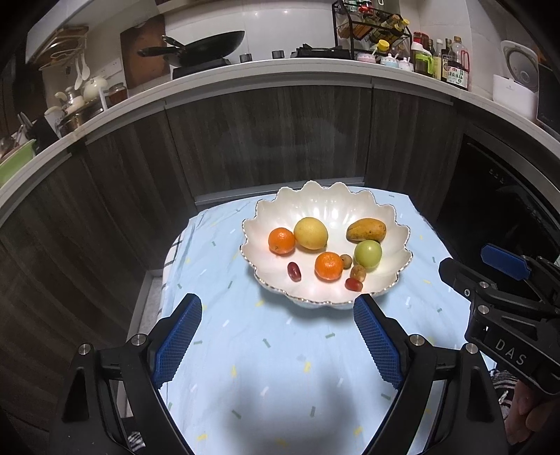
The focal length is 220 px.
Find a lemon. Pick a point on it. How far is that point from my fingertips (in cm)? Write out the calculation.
Where the fingertips would meet: pixel (277, 294), depth ≈ 13.1 cm
Lemon: pixel (310, 232), depth ≈ 36.1 cm
Forward = object depth − fingertip depth = 36.1 − 13.1 = 23.0 cm
Right of the fingertips ≈ 5.5 cm
Down from the fingertips ≈ -4.4 cm
Total distance = √(forward² + right² + down²) = √(23.0² + 5.5² + (-4.4)²) = 24.1 cm
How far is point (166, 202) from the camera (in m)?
0.674
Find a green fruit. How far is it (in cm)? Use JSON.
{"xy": [368, 251], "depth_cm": 32.4}
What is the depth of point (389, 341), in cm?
7.1
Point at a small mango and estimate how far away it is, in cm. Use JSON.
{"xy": [362, 229], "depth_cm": 36.8}
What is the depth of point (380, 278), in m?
0.315
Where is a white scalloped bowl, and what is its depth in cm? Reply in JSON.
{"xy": [335, 204], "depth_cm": 43.7}
